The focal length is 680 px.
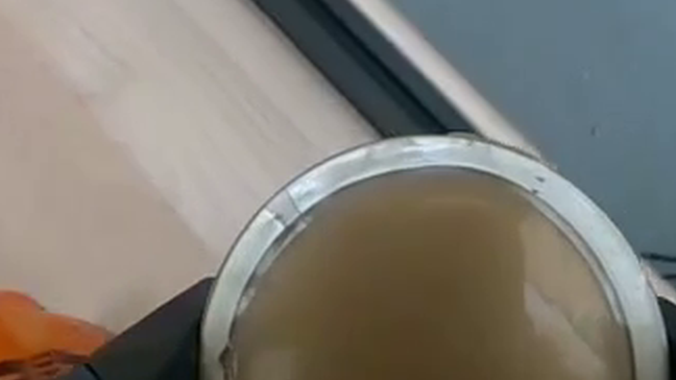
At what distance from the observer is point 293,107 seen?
0.727 feet

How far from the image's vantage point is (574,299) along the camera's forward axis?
0.261 feet

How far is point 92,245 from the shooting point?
221mm

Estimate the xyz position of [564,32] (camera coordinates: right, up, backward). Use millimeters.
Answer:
(347, 241, -1023)

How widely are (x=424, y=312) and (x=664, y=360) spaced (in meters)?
0.031

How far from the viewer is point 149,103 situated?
8.91 inches

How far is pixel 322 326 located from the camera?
82mm

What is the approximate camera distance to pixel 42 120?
0.229 metres

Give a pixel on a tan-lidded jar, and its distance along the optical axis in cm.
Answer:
(430, 358), 8.1 cm

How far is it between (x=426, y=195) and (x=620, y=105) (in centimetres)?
101.3

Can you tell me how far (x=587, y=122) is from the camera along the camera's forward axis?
999 millimetres

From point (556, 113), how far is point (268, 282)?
3.241 feet

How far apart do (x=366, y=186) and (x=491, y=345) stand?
2.4 centimetres

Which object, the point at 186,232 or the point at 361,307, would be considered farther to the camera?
the point at 186,232

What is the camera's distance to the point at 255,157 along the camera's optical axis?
22.0 cm

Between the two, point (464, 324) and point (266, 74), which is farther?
point (266, 74)

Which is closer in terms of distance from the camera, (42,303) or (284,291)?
(284,291)

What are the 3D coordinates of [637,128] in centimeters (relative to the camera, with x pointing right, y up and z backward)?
(44.7, 9.1, -99.1)
